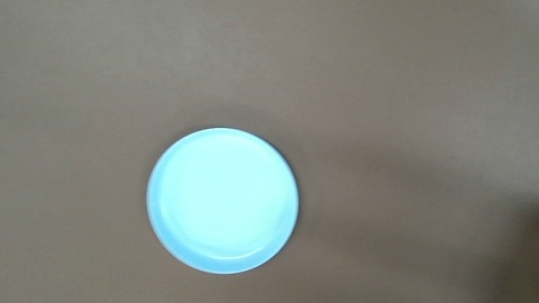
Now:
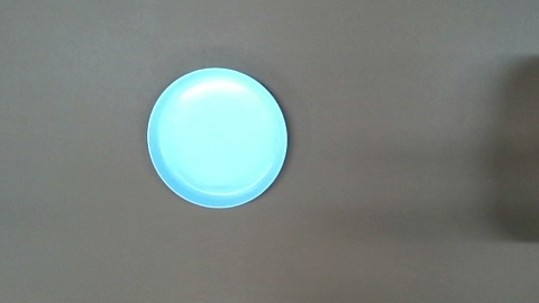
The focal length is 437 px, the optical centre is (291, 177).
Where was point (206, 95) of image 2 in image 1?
[222, 153]
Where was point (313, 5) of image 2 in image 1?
[357, 92]
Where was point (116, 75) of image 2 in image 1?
[134, 107]
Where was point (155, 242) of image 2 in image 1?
[130, 285]
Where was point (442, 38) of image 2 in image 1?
[477, 160]
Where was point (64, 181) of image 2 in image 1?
[51, 199]
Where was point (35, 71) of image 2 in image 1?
[50, 80]
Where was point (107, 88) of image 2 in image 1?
[121, 117]
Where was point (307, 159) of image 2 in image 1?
[308, 243]
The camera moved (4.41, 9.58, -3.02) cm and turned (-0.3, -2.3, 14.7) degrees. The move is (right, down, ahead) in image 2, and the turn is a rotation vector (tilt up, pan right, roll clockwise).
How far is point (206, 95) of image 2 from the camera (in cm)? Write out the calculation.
Same point in image 1: (222, 153)
Lens distortion: small
With the camera's turn undone = (222, 153) rotated by (0.3, 2.3, -14.7) degrees = (236, 167)
Disparity in y = 167 - 95 = 72 px
Pixels from centre = 167 - 177 = -10 px
Depth = (focal length · move down - pixels from centre · move ahead) / disparity = (437 · 9.58 - (-10) · (-3.02)) / 72 = (4186.46 - 30.2) / 72 = 4156.26 / 72 = 57.7 cm
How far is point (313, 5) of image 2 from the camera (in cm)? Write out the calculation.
Same point in image 1: (357, 92)
Lens distortion: small
With the camera's turn undone = (357, 92) rotated by (0.3, 2.3, -14.7) degrees = (351, 73)
Disparity in y = 73 - 5 = 68 px
Pixels from centre = 73 - 177 = -104 px
Depth = (focal length · move down - pixels from centre · move ahead) / disparity = (437 · 9.58 - (-104) · (-3.02)) / 68 = (4186.46 - 314.08) / 68 = 3872.38 / 68 = 56.9 cm
